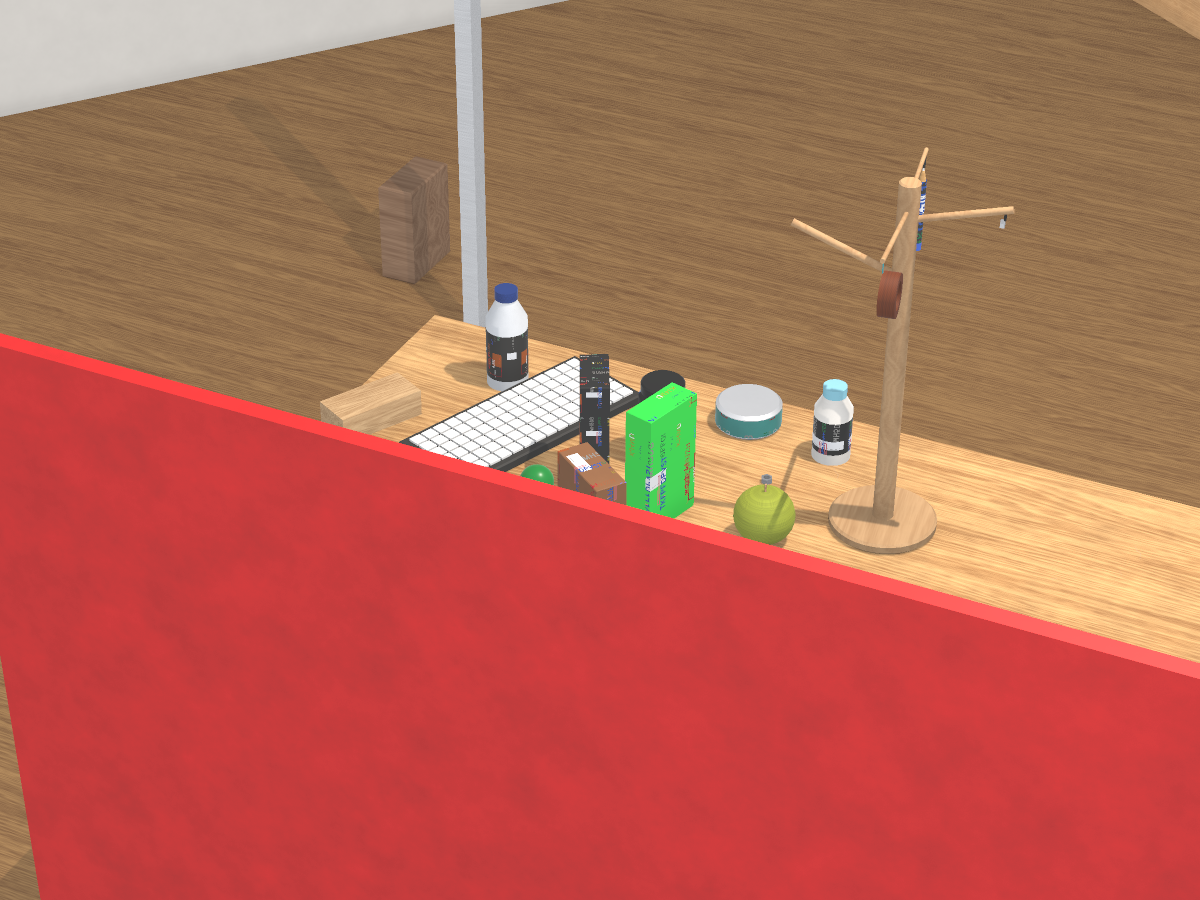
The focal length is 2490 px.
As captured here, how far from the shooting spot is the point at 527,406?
318.5 centimetres

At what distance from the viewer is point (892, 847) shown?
2236mm

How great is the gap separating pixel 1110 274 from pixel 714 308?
2.724 ft

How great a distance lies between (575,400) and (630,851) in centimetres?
92.8

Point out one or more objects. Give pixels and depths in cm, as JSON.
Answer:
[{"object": "can", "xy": [748, 411], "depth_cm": 314.4}, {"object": "block", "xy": [373, 405], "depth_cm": 315.0}]

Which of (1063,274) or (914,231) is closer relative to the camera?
(914,231)

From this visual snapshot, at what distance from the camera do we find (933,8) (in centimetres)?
621.5

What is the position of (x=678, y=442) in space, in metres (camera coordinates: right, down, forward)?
(0.093, -0.009, 2.952)

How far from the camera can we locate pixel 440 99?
227.37 inches

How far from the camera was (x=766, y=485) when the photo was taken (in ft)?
9.627

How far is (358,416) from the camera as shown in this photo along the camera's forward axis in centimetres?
313.4

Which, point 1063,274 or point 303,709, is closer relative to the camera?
point 303,709

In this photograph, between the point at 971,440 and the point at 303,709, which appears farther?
the point at 971,440

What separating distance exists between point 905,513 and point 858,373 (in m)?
1.812

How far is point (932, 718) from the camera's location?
7.016ft

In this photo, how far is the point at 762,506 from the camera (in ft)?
9.597

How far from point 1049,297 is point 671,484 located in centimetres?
224.5

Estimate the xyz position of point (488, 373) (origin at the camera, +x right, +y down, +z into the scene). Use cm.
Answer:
(-14.5, -10.0, 324.7)
